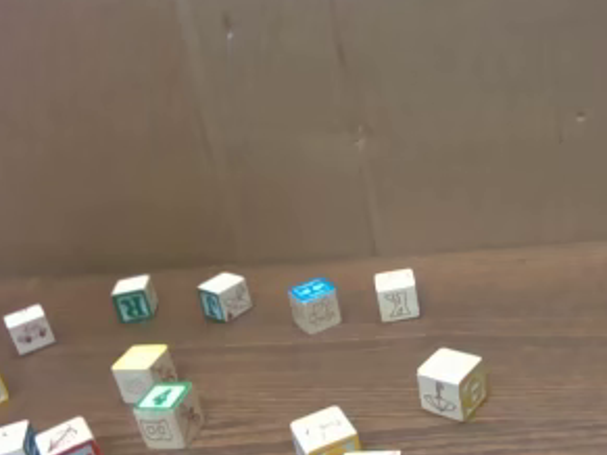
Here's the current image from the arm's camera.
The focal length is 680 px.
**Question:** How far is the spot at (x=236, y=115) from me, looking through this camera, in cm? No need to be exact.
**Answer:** 65 cm.

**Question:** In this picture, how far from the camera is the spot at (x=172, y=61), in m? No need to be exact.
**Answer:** 0.66 m.

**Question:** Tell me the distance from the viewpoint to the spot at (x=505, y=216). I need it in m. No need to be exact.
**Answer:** 0.60 m.

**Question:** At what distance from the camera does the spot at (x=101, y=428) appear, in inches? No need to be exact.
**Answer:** 19 in.

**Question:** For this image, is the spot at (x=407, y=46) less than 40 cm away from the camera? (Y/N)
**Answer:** N.

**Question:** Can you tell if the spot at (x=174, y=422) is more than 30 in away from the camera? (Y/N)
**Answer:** N.

